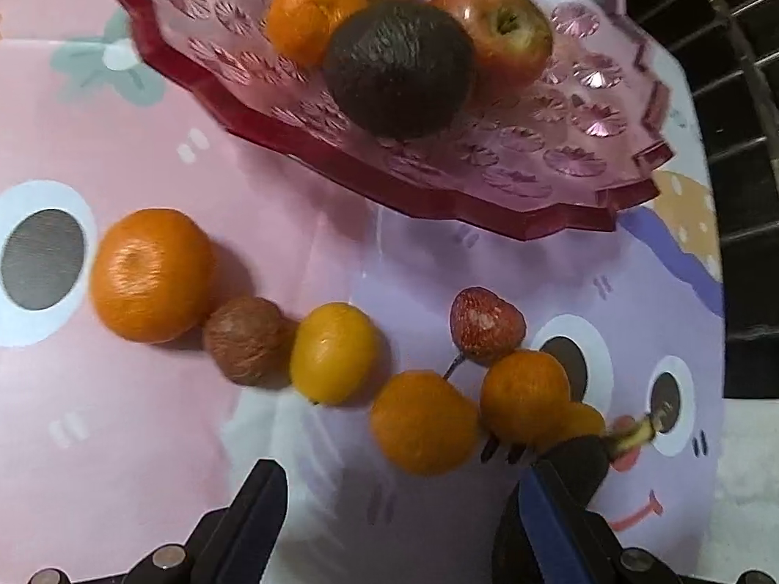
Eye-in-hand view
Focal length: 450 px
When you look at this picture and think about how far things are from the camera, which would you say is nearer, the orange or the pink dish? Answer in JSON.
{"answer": "orange"}
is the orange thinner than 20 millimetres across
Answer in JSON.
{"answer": false}
